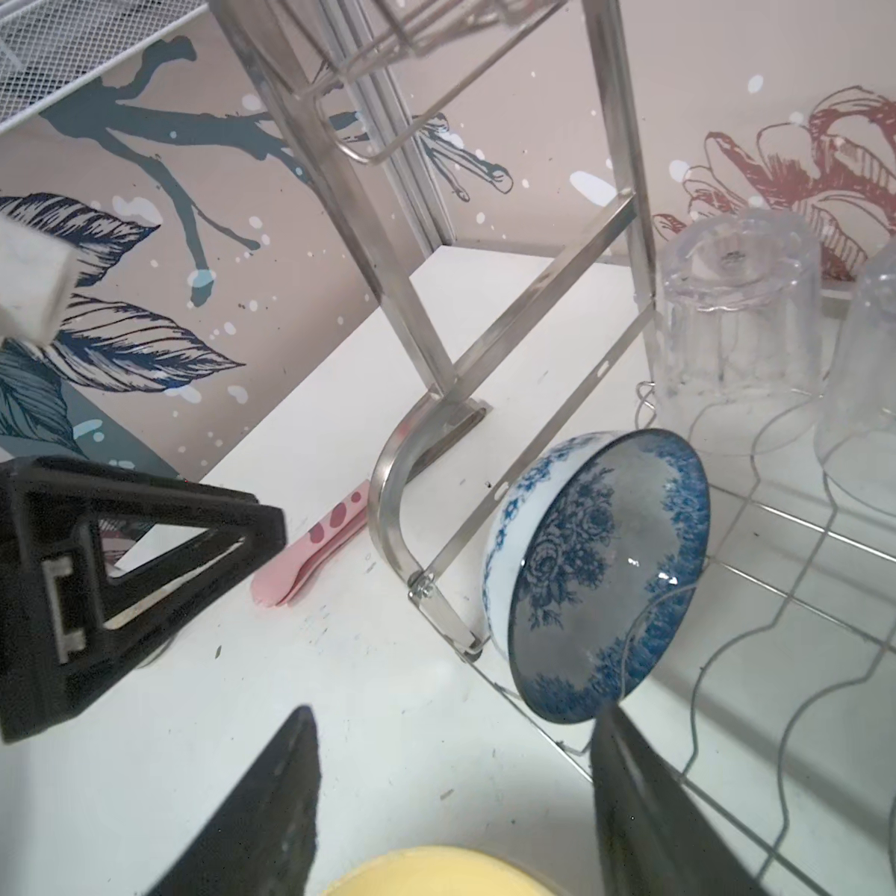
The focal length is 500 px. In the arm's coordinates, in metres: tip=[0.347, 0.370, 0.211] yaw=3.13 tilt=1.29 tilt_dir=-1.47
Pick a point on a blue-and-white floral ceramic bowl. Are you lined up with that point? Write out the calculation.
Blue-and-white floral ceramic bowl: at (596, 573)
Spot straight below the gripper: (613, 879)
Offset right in the picture ≈ 0.025 m (measured parallel to the ground, though from here the point appears left of the landing spot)
Offset up in the picture ≈ 0.096 m
Picture right, in the arm's axes = (cos(yaw), sin(yaw)) = (cos(3.13), sin(3.13)) = (-1.000, 0.012)
Picture up, in the arm's axes = (-sin(yaw), cos(yaw)) = (-0.012, -1.000)
Move = offset right × picture right + offset up × picture up = 0.025 × (-1.000, 0.012) + 0.096 × (-0.012, -1.000) = (-0.026, -0.096) m
New position = tip + move = (0.347, 0.370) + (-0.026, -0.096) = (0.321, 0.274) m
Distance to move = √((-0.026)² + (-0.096)²) = 0.099 m
Lined up (within 0.02 m)? 0.099 ≥ 0.02, so no
